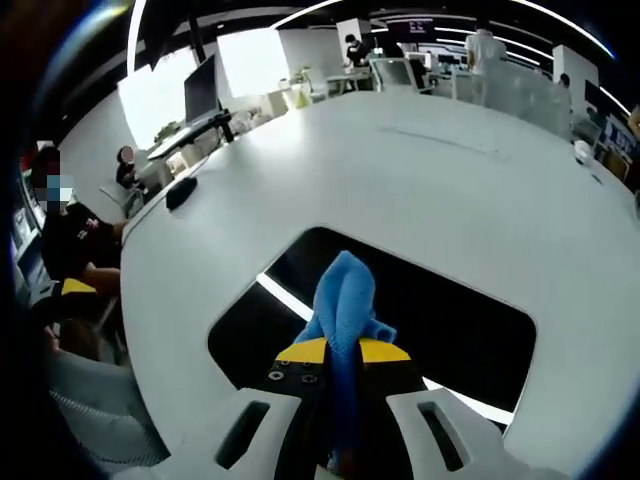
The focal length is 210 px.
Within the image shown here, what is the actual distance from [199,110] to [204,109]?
0.185 feet

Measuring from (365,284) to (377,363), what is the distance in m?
0.048

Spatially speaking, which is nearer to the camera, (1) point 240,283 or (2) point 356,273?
(2) point 356,273

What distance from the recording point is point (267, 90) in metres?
3.699

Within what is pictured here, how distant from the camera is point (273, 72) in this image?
11.543 feet

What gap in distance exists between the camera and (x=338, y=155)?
12.76 inches

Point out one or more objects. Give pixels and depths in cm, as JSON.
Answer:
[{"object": "blue cleaning cloth", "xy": [345, 300], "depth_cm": 11.2}]

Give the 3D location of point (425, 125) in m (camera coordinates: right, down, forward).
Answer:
(0.210, -0.271, 0.391)

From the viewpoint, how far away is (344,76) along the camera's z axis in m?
2.781

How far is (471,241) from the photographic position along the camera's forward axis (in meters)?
0.166

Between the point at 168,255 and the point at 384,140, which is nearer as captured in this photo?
the point at 168,255

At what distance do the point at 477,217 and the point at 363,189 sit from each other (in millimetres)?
136

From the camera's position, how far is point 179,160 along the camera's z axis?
9.680 feet

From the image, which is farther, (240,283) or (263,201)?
(263,201)

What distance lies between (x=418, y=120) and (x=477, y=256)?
42.1 centimetres

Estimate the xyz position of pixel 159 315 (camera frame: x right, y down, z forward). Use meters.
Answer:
(-0.196, 0.080, 0.169)

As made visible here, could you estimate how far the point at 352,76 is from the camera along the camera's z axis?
9.042 ft

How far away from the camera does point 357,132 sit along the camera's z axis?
39.2cm
